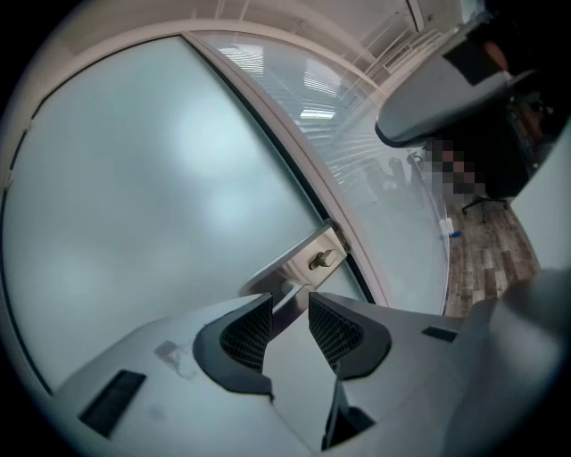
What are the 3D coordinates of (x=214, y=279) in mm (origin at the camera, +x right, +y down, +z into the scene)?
(-103, 73, 167)

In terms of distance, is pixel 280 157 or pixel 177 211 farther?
pixel 280 157

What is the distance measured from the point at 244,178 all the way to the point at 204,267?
152mm

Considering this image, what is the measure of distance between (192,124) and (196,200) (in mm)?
160

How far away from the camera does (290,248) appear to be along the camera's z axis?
224mm

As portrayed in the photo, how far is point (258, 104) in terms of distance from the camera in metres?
0.245

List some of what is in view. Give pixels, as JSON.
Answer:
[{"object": "metal lever handle", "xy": [287, 303]}]

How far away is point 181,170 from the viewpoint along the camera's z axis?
16.9cm

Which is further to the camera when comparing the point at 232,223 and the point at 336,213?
the point at 336,213

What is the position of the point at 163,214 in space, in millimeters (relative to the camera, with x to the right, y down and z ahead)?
(-177, -18, 151)

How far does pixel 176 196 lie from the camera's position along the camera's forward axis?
0.531 feet

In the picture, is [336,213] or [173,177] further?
[336,213]

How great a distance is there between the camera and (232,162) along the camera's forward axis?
207 mm

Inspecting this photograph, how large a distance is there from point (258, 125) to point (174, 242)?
10.67 inches

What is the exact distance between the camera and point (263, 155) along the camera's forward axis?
23.4cm

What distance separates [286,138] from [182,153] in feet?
0.661

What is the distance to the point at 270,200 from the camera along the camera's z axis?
0.736 feet

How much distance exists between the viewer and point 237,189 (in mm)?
204
